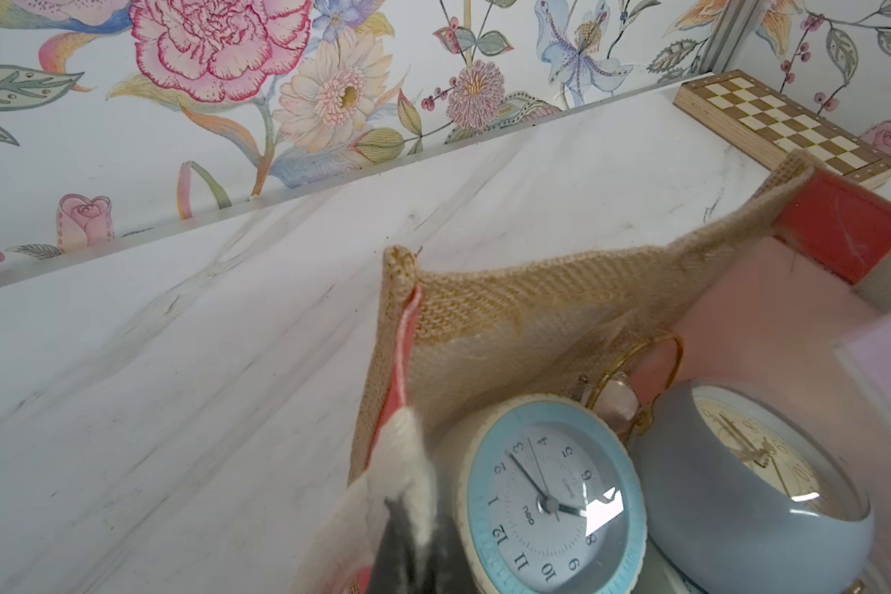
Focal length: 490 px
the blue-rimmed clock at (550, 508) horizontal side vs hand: right
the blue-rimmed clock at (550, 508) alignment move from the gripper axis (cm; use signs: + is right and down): (4.9, 7.8)
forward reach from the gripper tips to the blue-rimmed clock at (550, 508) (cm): 7.0
